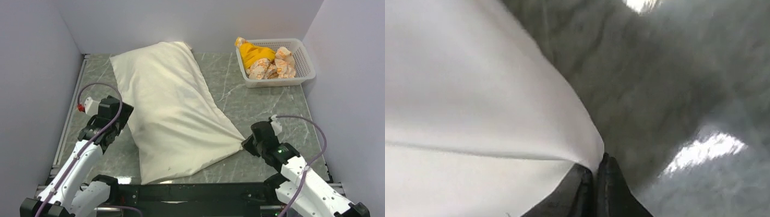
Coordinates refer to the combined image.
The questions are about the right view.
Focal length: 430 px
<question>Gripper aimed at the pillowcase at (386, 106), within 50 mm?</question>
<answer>no</answer>
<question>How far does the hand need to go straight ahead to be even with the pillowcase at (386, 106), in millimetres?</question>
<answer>71 mm</answer>
